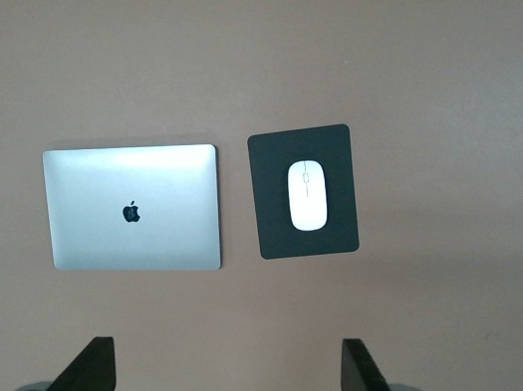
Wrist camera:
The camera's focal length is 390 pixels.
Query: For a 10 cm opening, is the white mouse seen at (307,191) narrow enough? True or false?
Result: True.
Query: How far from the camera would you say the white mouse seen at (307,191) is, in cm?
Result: About 62.6 cm.
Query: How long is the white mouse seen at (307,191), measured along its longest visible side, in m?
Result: About 0.113 m.
